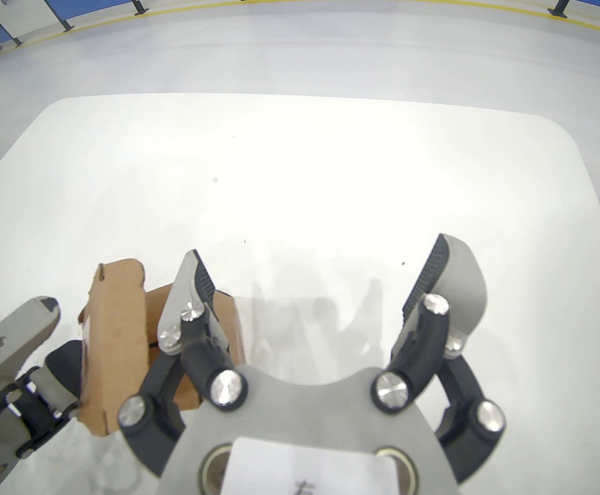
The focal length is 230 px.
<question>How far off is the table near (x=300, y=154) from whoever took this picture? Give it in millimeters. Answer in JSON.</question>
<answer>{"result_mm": 311}</answer>
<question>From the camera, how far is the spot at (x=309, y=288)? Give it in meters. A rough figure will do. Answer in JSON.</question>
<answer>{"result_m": 0.23}</answer>
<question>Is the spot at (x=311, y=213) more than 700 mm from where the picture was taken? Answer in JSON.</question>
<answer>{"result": false}</answer>
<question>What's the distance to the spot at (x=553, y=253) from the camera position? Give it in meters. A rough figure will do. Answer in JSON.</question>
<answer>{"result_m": 0.22}</answer>
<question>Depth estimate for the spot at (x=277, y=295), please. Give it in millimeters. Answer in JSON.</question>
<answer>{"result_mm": 228}</answer>
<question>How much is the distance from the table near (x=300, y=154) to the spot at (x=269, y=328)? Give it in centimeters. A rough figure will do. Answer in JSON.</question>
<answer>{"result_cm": 22}</answer>
